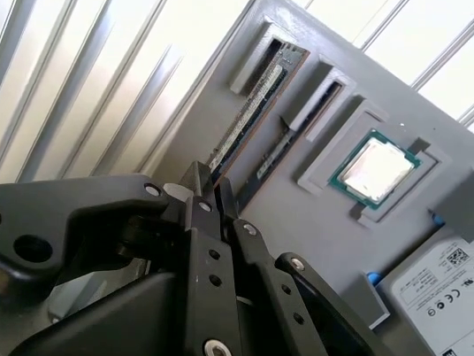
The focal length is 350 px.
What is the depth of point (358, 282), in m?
0.24
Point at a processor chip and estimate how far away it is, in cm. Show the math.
Location: (378, 166)
Edges: (353, 196), (396, 145)
Size in pixels = √((396 − 353)² + (196 − 145)²) = 67 px
Physical size ≈ 3.6 cm
Distance = focal length × physical size ÷ size in pixels = 350 × 3.6 ÷ 67 = 18.8 cm
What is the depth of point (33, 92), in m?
0.20
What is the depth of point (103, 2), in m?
0.18
